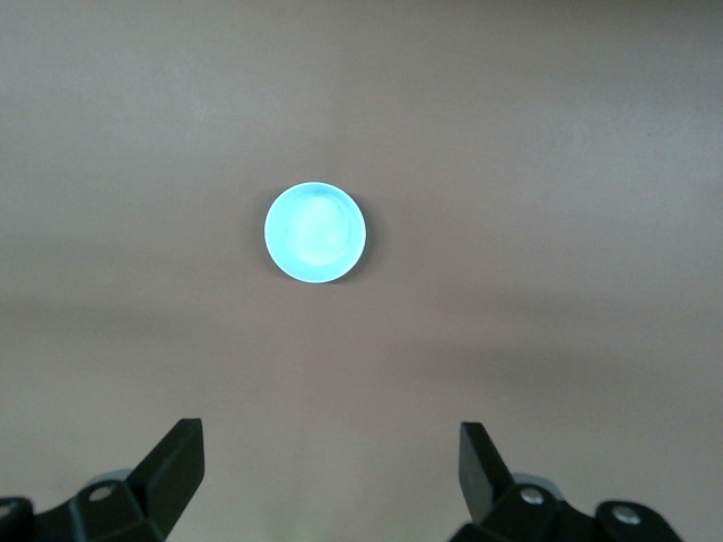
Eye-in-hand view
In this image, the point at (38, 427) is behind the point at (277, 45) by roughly 107mm.
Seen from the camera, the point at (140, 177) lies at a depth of 548mm.
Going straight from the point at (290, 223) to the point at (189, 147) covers 156mm.
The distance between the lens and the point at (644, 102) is 522mm.
